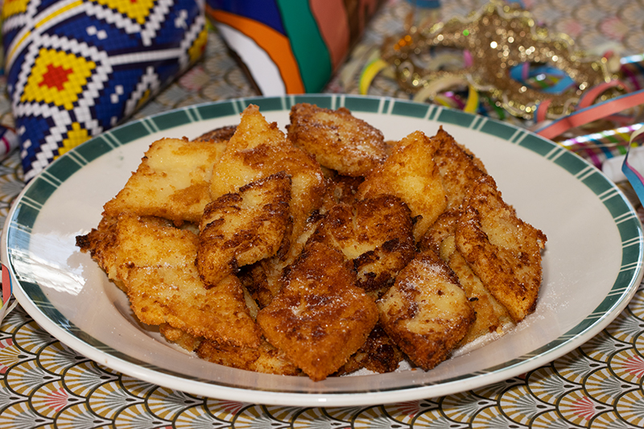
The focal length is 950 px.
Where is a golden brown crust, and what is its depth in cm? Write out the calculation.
Location: (178, 284)
Opposite edges: (117, 231), (257, 344)
Span in the image = √((257 − 117)² + (344 − 231)²) = 180 px
Actual span ≈ 7.5 cm
Distance from the camera = focal length × actual span ÷ span in the image = 950 × 7.5 ÷ 180 = 39.6 cm
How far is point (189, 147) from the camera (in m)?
0.446
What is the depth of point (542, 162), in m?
0.479
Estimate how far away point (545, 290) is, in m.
0.418
